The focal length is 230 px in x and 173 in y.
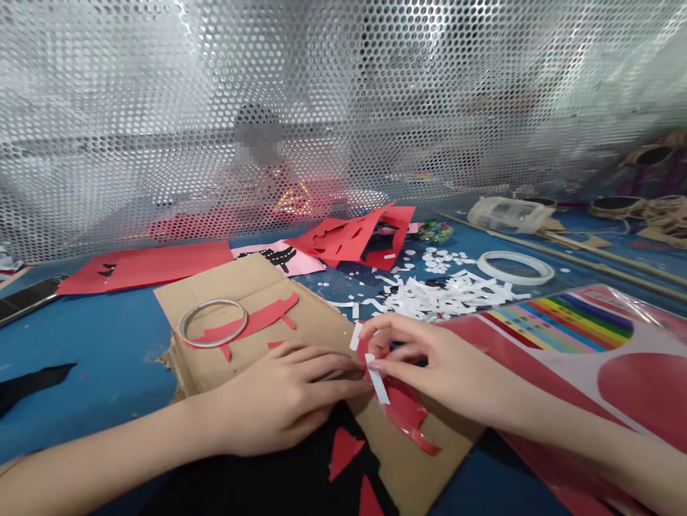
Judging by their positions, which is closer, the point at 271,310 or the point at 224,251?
the point at 271,310

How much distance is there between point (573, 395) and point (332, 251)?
0.316m

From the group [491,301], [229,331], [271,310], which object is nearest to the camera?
[229,331]

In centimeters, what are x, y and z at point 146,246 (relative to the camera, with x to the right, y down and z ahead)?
(-43.7, -3.5, 42.5)

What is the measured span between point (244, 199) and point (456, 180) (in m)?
0.611

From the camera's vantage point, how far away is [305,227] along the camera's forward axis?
1.756 ft

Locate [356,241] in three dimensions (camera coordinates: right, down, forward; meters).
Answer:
(0.018, -0.036, 0.374)

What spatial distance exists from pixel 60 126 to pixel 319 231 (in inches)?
27.70

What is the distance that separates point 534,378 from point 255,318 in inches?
11.36

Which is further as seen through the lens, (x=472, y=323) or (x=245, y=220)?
(x=245, y=220)

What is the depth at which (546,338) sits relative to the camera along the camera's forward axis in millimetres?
305

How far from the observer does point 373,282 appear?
0.376m

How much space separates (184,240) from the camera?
45.0 cm

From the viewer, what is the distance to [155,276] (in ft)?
1.099

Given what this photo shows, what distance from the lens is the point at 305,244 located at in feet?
1.495

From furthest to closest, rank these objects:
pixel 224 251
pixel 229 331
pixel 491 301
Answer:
pixel 224 251 > pixel 491 301 > pixel 229 331

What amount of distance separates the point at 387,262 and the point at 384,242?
97 millimetres

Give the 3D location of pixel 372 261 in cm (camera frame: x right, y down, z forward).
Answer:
(4.7, 0.8, 41.7)

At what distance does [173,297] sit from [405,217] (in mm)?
398

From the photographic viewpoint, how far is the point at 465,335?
0.953ft

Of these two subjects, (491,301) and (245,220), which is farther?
(245,220)

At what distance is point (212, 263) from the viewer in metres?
0.390

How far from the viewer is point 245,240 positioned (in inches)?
18.77
